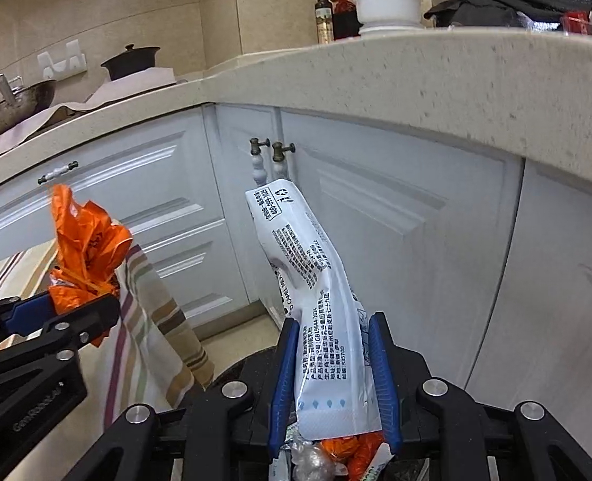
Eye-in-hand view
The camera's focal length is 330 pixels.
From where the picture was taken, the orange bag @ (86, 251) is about 159 mm away.
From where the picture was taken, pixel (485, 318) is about 213 mm away.
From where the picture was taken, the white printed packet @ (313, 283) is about 125 mm away.
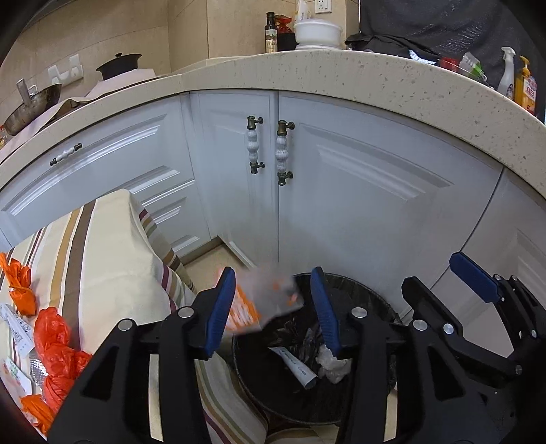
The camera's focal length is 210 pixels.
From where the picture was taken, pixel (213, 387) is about 172 mm away.
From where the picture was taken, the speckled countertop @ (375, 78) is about 159 mm away.
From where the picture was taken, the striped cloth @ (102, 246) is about 194 mm away.
